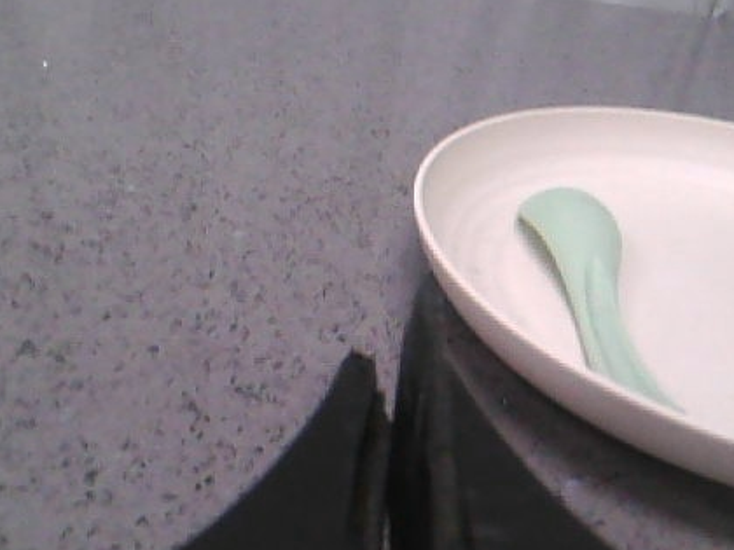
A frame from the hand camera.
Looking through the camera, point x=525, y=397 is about 244 millimeters away.
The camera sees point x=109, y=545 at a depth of 190 millimeters.
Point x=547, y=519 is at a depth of 79 millimeters.
